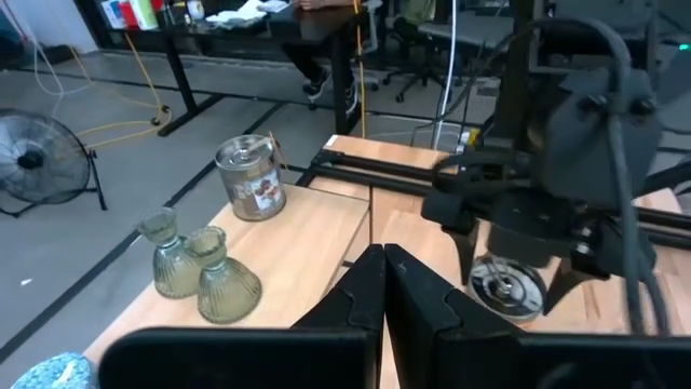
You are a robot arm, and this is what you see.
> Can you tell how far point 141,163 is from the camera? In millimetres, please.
2418 millimetres
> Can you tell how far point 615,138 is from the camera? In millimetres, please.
199 millimetres
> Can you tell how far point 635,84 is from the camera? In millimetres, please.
196 millimetres
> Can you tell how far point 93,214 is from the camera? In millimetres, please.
2028 millimetres
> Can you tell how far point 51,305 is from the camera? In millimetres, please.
1560 millimetres
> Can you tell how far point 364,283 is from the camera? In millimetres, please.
77 millimetres
